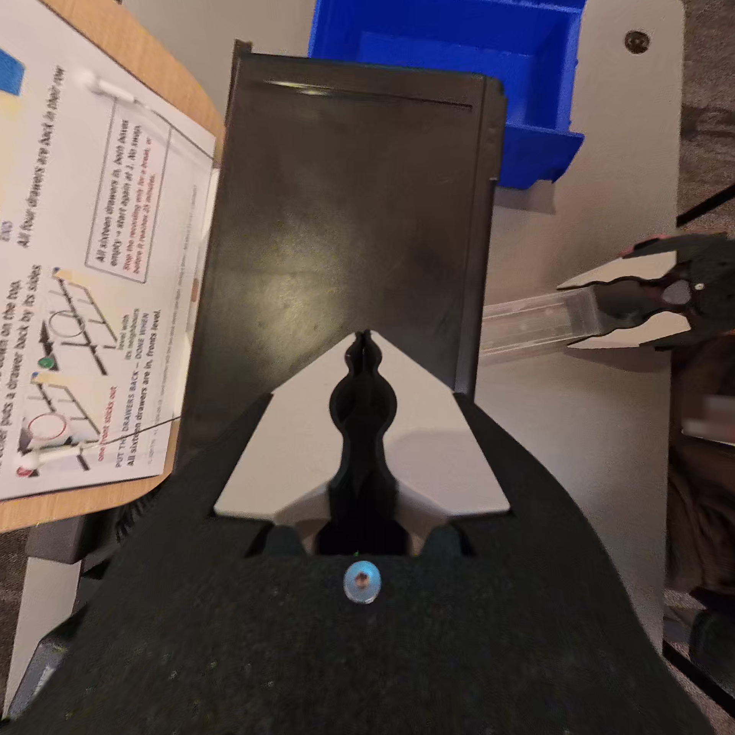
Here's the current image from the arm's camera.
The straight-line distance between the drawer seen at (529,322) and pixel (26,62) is 46cm.
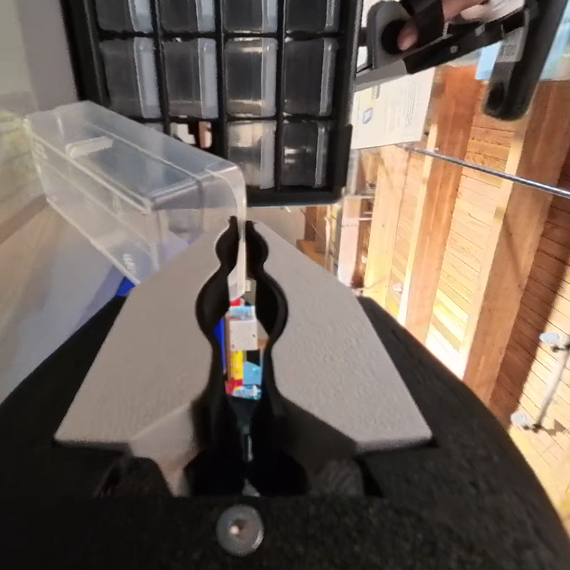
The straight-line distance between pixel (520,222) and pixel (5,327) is 390cm.
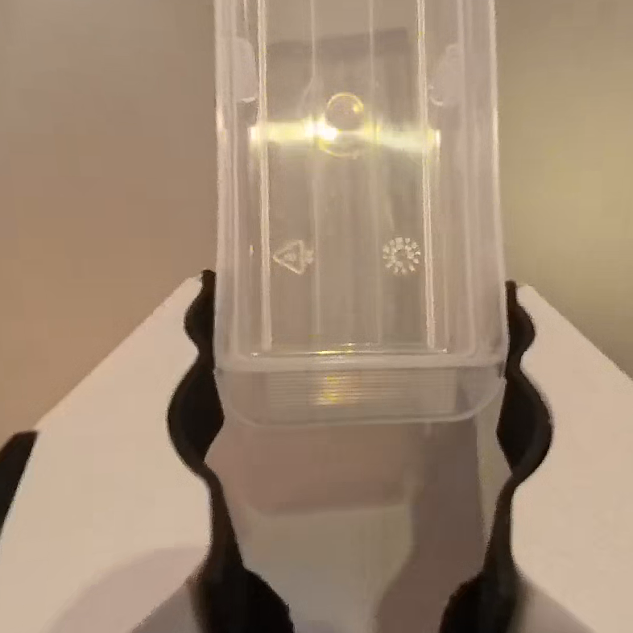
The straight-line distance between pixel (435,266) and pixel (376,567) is 10cm.
